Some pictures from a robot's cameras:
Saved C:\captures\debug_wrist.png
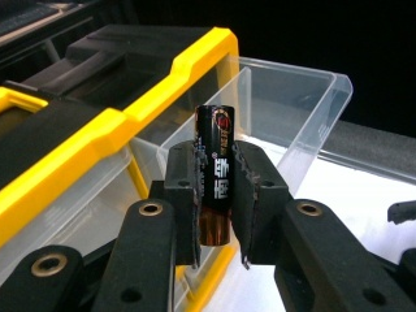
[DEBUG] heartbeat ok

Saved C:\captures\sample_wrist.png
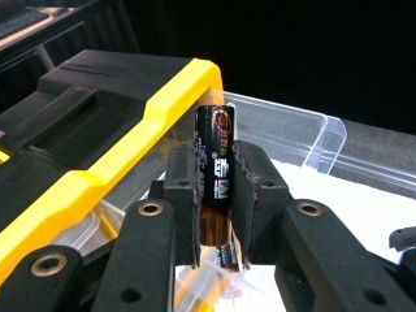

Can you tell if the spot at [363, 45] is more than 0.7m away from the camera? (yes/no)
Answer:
yes
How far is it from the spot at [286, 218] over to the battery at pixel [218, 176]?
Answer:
approximately 0.028m
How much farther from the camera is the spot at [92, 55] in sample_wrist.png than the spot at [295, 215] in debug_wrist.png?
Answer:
0.187m
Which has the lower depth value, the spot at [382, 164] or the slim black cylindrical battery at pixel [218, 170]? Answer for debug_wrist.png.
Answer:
the slim black cylindrical battery at pixel [218, 170]
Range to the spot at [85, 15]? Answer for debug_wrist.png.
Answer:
approximately 1.166m
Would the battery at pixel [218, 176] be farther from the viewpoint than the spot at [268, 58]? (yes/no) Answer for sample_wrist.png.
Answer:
no
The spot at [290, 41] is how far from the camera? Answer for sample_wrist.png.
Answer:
approximately 1.152m
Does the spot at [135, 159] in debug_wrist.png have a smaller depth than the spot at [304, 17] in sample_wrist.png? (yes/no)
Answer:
yes
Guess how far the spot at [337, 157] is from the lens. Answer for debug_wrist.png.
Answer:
approximately 1.341m
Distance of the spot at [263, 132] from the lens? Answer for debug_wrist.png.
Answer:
approximately 0.269m
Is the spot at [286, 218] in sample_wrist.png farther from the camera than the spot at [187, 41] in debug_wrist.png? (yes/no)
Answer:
no
